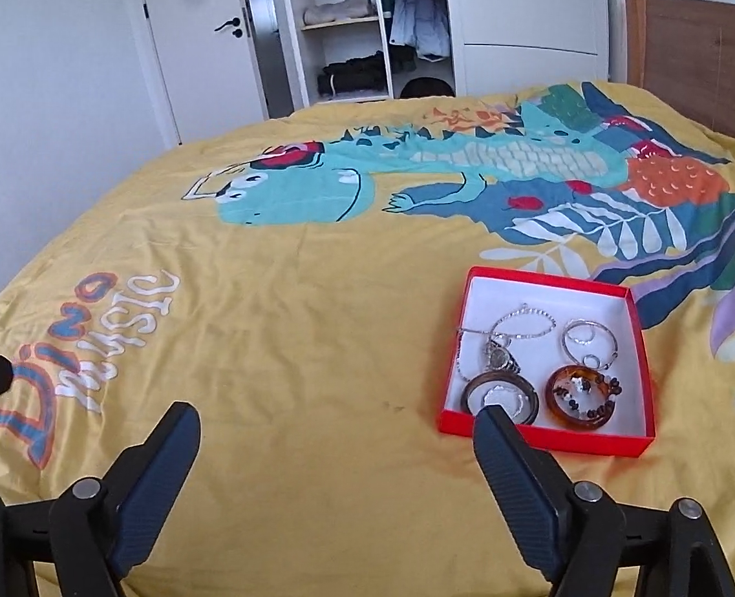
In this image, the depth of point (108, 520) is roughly 0.059 m.
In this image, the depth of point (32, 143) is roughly 1.228 m.
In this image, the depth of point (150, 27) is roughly 1.765 m.
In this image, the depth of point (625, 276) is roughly 0.453 m.
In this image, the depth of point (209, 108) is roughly 2.003 m.
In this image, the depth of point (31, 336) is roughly 0.499 m.
